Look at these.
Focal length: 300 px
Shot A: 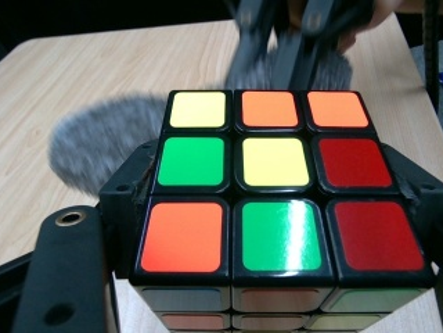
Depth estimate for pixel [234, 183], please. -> The camera is 0.07 m from pixel [234, 183].
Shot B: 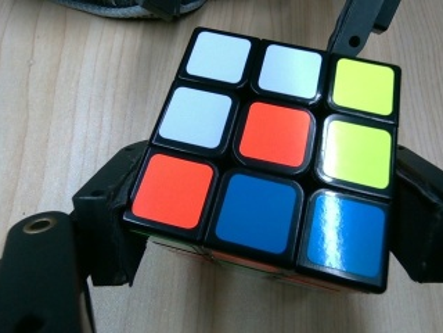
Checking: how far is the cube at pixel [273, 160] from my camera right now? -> About 0.06 m from the camera.
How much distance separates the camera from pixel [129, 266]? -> About 0.07 m.
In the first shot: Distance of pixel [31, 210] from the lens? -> Pixel [31, 210] sits about 0.28 m away.
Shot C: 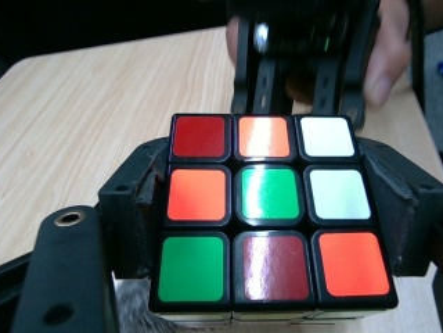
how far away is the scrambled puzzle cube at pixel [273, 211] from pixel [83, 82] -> I'd say 0.45 m.
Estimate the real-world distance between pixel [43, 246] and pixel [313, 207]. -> 0.07 m or so.
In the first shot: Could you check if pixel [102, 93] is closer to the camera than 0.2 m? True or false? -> false
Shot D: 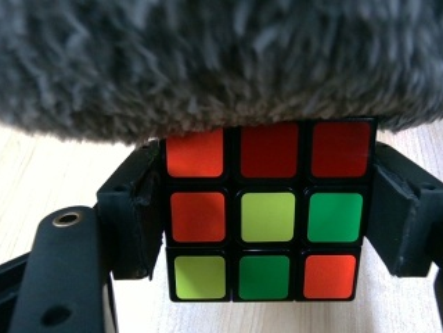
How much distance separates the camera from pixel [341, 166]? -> That's 0.08 m.
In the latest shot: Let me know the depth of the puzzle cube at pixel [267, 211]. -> Estimated at 0.09 m.
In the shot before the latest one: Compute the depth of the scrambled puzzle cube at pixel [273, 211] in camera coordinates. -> It's about 0.08 m away.
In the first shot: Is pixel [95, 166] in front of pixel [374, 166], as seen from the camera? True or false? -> false
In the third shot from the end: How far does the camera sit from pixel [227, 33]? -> Around 0.07 m.
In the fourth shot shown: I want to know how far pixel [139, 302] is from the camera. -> Looks like 0.17 m.
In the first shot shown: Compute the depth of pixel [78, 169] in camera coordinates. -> 0.13 m or so.
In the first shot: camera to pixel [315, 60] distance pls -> Approximately 0.12 m.
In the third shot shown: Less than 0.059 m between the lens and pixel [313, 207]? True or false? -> false
